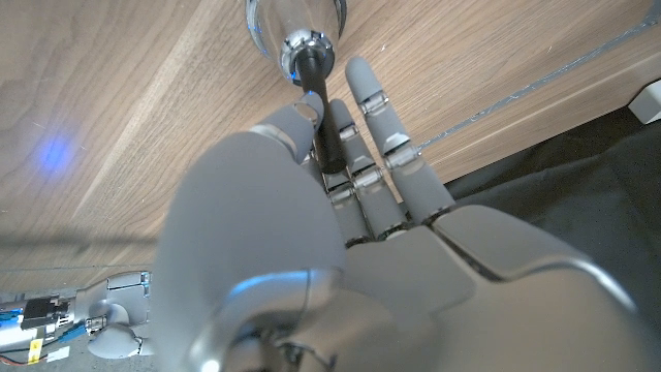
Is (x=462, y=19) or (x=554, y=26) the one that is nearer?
(x=462, y=19)

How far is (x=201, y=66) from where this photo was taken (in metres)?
0.193

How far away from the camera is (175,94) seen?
21.0 centimetres

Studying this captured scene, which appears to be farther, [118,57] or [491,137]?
[491,137]

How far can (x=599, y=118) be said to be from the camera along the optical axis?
1.516 ft

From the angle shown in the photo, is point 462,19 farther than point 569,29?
No

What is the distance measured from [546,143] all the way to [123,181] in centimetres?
78.9

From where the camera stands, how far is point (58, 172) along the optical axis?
26.3 centimetres

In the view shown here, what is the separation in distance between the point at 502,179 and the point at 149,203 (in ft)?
2.381

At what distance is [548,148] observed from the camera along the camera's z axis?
19.87 inches

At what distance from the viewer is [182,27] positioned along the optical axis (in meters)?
0.165

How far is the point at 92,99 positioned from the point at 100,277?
70.8 centimetres

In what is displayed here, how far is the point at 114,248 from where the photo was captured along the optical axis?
0.497 m

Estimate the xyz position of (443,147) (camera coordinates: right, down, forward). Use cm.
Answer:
(21.9, -7.6, 42.6)

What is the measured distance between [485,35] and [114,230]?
618mm

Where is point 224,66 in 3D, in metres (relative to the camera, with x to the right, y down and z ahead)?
(-0.087, -0.099, 0.197)

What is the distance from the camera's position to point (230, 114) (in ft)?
0.801

